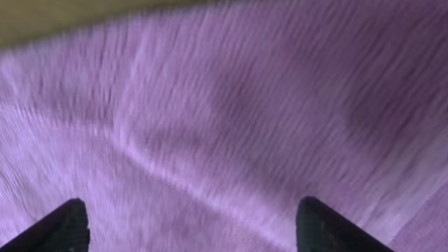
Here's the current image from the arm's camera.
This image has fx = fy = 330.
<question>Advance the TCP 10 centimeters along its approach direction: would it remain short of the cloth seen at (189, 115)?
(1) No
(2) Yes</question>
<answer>(1) No</answer>
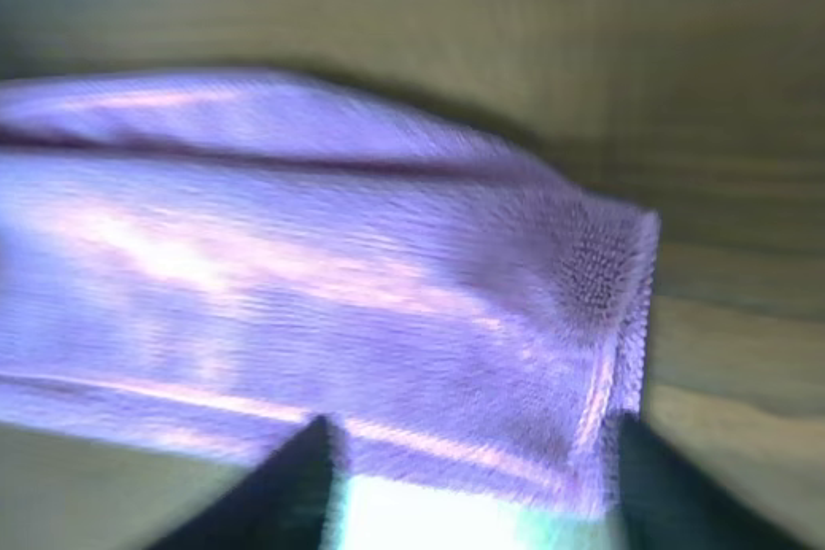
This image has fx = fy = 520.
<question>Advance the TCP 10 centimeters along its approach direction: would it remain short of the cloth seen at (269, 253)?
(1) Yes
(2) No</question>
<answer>(2) No</answer>
